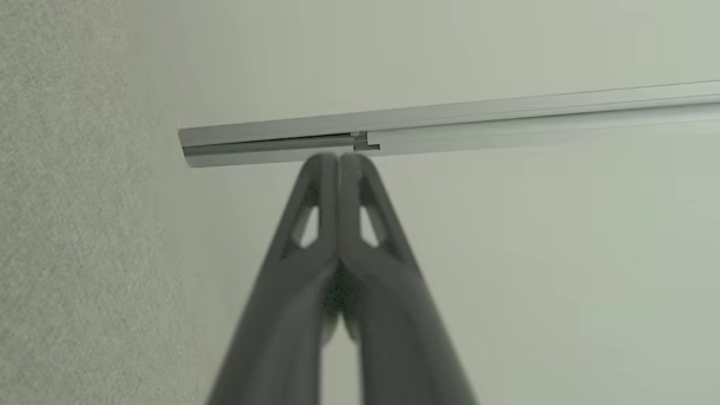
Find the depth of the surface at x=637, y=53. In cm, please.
64
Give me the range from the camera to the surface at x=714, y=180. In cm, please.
71
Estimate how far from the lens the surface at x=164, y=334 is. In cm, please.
35
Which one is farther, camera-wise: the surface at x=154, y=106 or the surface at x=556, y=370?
surface at x=556, y=370
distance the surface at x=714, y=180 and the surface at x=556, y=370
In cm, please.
34
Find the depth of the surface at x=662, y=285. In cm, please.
78
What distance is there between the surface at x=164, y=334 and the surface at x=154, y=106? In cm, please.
14
